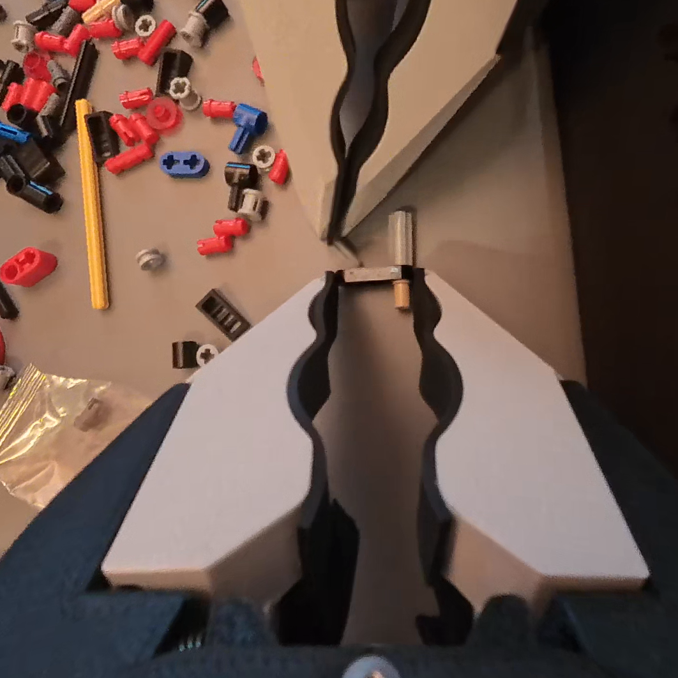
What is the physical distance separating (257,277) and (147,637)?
118 millimetres

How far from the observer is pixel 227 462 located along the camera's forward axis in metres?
0.080

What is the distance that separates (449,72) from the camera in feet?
0.380

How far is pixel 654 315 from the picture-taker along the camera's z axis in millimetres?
121

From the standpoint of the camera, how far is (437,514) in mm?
70

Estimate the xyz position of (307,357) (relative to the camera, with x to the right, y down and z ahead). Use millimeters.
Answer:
(-5, 4, 101)

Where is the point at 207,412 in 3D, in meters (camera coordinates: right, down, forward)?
(-0.022, 0.013, 0.089)

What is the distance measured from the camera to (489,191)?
0.493ft

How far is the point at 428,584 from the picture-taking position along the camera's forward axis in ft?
0.473

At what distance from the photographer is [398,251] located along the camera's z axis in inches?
5.82

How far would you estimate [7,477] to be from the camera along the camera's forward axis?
0.170 meters

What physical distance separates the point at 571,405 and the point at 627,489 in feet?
0.059

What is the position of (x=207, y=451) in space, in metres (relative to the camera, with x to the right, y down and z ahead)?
(-0.020, 0.018, 0.082)

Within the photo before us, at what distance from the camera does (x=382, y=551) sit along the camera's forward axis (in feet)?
0.487
